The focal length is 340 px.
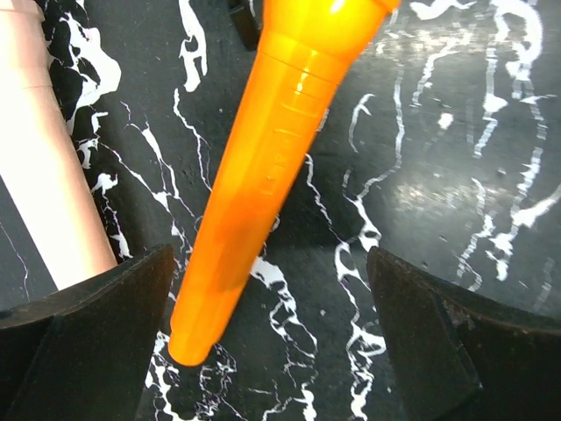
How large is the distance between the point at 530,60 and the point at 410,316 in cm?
12.6

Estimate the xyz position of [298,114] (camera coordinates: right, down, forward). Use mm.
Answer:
(9, -38, 130)

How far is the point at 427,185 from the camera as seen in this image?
0.170 m

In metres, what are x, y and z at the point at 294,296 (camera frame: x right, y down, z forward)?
(0.012, 0.049, 0.203)

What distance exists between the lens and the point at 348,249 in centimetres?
18.7

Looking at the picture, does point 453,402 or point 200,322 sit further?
point 200,322

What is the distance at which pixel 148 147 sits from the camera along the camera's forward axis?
183 millimetres

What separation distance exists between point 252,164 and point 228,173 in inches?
0.50

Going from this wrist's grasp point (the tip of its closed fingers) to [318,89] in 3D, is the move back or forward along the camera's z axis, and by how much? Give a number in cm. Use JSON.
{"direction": "back", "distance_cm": 2.2}

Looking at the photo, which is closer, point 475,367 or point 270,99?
point 475,367

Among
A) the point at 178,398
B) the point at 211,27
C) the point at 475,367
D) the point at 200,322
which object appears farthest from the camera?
the point at 178,398

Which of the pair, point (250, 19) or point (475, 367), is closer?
point (475, 367)

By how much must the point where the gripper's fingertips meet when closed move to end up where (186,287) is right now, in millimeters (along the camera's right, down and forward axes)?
(-43, 20, 28)

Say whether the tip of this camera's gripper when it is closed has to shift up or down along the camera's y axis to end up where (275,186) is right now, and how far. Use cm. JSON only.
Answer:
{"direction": "up", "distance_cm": 3.0}

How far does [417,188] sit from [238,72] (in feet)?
0.342

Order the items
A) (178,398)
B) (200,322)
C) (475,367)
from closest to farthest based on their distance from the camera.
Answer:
1. (475,367)
2. (200,322)
3. (178,398)

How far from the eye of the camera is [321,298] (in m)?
0.201

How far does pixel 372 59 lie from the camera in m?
0.154

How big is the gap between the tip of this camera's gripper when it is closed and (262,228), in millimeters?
14

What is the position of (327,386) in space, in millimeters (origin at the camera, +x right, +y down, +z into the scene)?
(35, 113, 223)

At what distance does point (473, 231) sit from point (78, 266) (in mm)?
209

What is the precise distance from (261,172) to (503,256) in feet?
0.445

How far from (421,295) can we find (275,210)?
7.5cm

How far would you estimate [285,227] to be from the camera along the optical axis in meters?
0.188

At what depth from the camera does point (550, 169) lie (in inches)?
6.26

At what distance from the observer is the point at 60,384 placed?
71 mm

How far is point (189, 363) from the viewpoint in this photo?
197 millimetres
